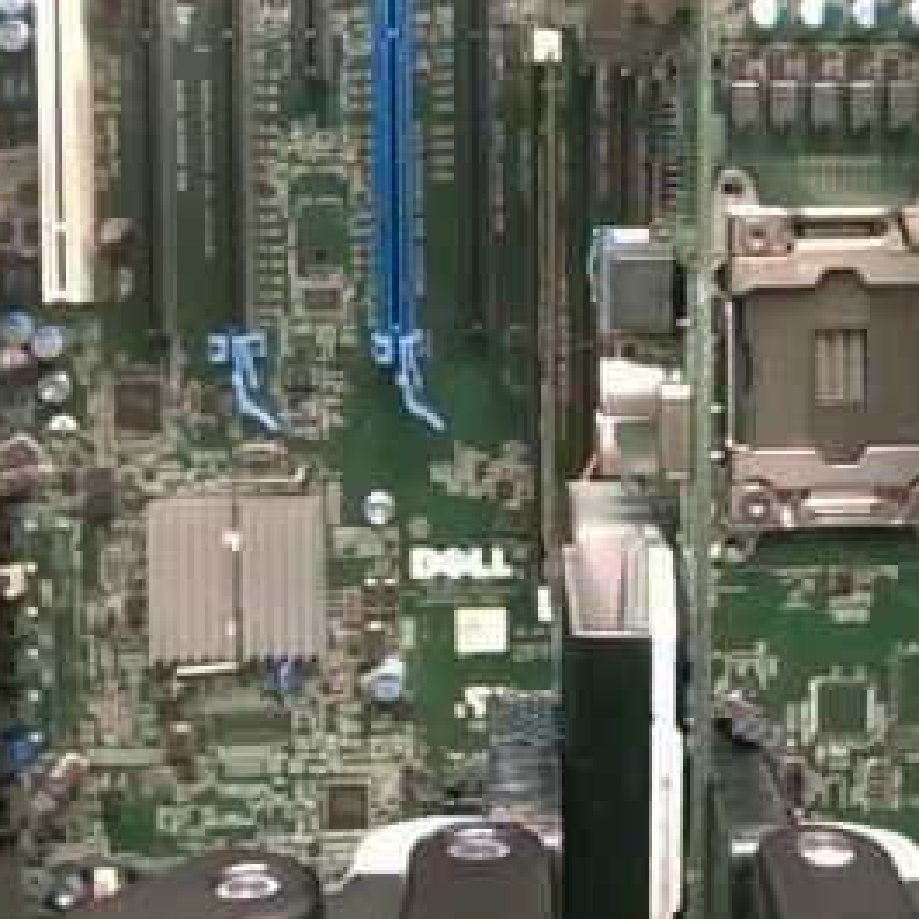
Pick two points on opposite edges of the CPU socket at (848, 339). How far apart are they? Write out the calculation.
Physical size ~ 8.3 cm
Edges: (846, 210), (853, 526)
Size in pixels = sqrt((853 - 846)**2 + (526 - 210)**2) = 316 px
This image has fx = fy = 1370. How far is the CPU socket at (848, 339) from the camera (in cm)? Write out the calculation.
Distance = focal length * physical size / size in pixels = 1370 * 8.3 / 316 = 36.0 cm
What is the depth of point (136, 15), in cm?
34.1
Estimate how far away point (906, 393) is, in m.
0.360
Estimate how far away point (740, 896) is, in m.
0.109
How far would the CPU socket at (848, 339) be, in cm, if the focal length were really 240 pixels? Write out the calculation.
Distance = focal length * physical size / size in pixels = 240 * 8.3 / 316 = 6.3 cm
